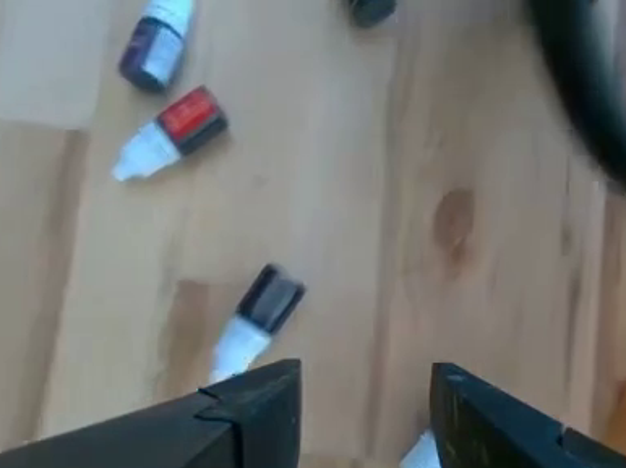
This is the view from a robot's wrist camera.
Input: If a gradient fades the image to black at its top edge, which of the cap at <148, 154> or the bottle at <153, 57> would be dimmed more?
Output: the bottle
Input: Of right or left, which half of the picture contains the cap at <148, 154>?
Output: left
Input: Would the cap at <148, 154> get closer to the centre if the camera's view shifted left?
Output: yes
